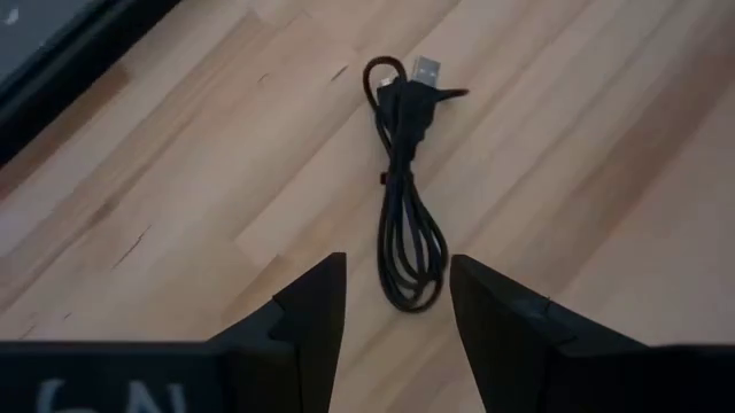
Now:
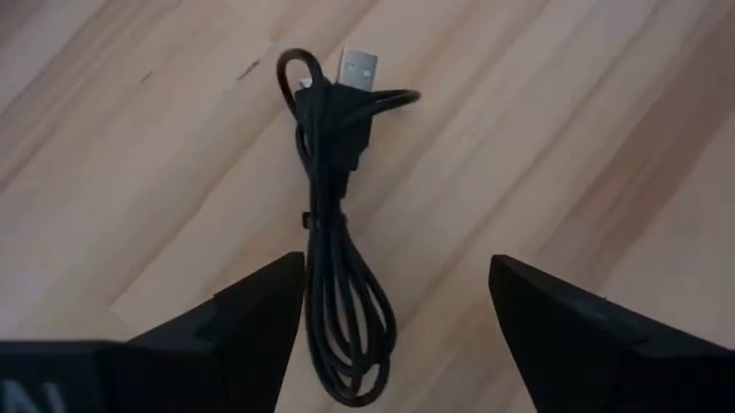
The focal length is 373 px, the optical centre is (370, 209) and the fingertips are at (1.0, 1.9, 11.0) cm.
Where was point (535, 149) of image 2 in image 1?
[551, 139]
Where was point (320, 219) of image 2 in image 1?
[397, 175]
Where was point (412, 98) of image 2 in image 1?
[464, 92]
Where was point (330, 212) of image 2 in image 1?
[403, 171]
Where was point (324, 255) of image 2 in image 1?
[397, 203]
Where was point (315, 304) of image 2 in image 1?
[386, 240]
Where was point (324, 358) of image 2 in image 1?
[392, 276]
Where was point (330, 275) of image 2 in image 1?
[399, 219]
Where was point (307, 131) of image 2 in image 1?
[391, 112]
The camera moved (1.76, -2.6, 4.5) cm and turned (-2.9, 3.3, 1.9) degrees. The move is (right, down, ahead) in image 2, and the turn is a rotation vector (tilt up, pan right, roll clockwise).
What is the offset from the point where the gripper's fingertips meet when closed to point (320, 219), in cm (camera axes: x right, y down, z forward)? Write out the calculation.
In image 1: (397, 175)
Lens distortion: small
Without the rotation = (397, 175) rotated by (2.9, -3.3, -1.9) degrees = (374, 155)
Shift in y = 155 − 219 = -64 px
Pixels from centre = 155 − 209 = -54 px
Depth = (focal length × move down − pixels from centre × move ahead) / shift = (373 × (-2.6) − (-54) × 4.5) / (-64) = (-969.8 − (-243)) / (-64) = -726.8 / (-64) = 11.4 cm
Right of the camera = (x − centre x) × depth / focal length = (320 − 370) × 11.4 / 373 = -1.5 cm
Down from the camera = (y − centre y) × depth / focal length = (219 − 209) × 11.4 / 373 = 0.3 cm
Offset = (right, down, depth) − fingertips = (-1.5, 0.3, 11.4) − (1.0, 1.9, 11.0) = (-2.5, -1.6, 0.4) cm
If I closed now, would that point be between the fingertips? maybe
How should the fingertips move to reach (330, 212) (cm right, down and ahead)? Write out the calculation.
In image 1: (403, 171)
Lens distortion: small
Without the rotation = (403, 171) rotated by (2.9, -3.3, -1.9) degrees = (380, 151)
Shift in y = 151 − 212 = -61 px
Pixels from centre = 151 − 209 = -58 px
Depth = (focal length × move down − pixels from centre × move ahead) / shift = (373 × (-2.6) − (-58) × 4.5) / (-61) = (-969.8 − (-261)) / (-61) = -708.8 / (-61) = 11.6 cm
Right of the camera = (x − centre x) × depth / focal length = (330 − 370) × 11.6 / 373 = -1.2 cm
Down from the camera = (y − centre y) × depth / focal length = (212 − 209) × 11.6 / 373 = 0.1 cm
Offset = (right, down, depth) − fingertips = (-1.2, 0.1, 11.6) − (1.0, 1.9, 11.0) = (-2.2, -1.8, 0.6) cm
If I closed now, would that point be between the fingertips? maybe
